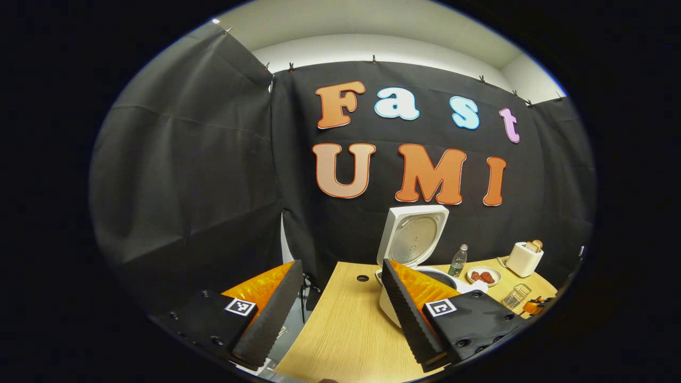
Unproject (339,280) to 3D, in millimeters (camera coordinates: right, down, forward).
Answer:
(-5, 450, 683)

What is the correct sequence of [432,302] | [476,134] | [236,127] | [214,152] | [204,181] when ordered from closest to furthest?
1. [432,302]
2. [204,181]
3. [214,152]
4. [236,127]
5. [476,134]

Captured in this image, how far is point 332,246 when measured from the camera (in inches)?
39.73

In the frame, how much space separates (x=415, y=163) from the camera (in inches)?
29.99

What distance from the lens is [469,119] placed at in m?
0.662

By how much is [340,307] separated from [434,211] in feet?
1.611

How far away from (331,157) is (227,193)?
55.0cm

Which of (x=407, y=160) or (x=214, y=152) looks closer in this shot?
(x=214, y=152)

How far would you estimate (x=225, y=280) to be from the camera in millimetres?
475

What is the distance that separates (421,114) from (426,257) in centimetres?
77.5

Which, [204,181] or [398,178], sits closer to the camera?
[204,181]

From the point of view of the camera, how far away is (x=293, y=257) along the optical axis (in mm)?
1017

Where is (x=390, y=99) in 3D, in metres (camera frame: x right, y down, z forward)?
(0.270, -0.572, 0.754)

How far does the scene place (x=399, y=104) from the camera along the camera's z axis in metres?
0.748

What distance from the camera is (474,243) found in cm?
72.9

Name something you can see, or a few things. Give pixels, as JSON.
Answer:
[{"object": "table", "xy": [346, 330]}]

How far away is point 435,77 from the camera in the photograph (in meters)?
0.667

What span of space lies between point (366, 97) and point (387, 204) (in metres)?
0.661
